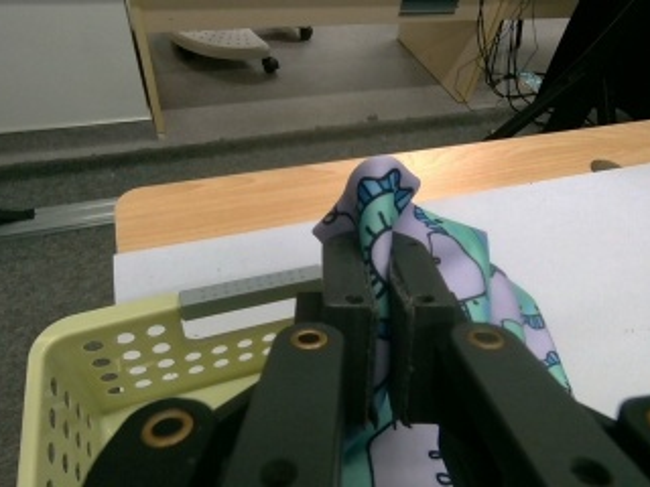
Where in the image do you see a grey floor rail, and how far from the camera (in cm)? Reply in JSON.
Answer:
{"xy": [57, 218], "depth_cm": 112.7}

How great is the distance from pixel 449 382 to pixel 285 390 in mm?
30

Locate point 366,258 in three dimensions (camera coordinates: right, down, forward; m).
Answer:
(0.009, 0.003, 0.101)

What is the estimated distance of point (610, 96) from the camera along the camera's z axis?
1.393 m

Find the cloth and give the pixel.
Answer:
[401,218]

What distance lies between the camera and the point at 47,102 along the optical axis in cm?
119.1

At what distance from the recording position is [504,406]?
0.057 meters

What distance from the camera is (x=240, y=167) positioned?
1358 mm

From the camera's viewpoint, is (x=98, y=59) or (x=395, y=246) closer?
(x=395, y=246)

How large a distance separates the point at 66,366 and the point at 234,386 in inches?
3.96

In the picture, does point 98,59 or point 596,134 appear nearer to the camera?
point 596,134

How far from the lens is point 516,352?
6.9cm

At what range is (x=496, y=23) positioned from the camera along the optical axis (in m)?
1.527

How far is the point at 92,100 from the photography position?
1.234 metres

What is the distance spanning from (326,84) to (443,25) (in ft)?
1.701

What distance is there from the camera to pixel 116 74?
3.966 ft

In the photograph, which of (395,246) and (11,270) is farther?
(11,270)

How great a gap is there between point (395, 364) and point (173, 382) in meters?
0.213

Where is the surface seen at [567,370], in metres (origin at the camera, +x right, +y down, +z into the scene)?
(0.176, 0.092, 0.318)
